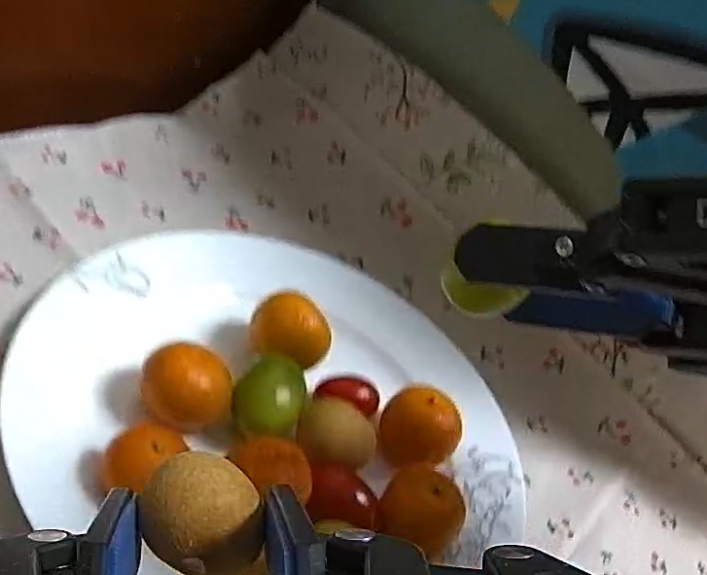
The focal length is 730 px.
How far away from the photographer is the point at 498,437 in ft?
0.991

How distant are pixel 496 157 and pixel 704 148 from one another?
106 mm

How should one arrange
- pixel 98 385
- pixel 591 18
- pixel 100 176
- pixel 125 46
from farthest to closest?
1. pixel 125 46
2. pixel 100 176
3. pixel 591 18
4. pixel 98 385

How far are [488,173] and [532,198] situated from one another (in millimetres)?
26

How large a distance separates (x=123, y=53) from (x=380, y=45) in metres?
0.144

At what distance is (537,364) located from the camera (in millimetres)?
352

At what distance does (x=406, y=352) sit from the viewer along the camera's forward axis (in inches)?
12.83

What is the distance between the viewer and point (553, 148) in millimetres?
339

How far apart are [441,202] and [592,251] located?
0.197m

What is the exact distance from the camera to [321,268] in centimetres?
34.0

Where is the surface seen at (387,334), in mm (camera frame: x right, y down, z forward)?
(16, 21, 329)

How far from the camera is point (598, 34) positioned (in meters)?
0.312

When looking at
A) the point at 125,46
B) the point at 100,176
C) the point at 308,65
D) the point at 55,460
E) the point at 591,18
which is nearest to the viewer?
the point at 55,460

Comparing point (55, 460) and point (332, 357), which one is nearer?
point (55, 460)

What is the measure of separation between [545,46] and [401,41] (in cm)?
9.5

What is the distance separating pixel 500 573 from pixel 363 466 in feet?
0.543

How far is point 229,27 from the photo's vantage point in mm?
410

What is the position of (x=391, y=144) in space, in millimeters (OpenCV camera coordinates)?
(21, -75, 380)

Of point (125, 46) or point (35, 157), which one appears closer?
point (35, 157)

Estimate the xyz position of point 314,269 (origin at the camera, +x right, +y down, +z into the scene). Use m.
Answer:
(-0.018, -0.009, 0.338)

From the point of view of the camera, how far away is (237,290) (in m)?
0.313

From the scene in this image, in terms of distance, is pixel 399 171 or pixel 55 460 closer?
pixel 55 460

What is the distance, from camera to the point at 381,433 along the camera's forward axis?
275mm
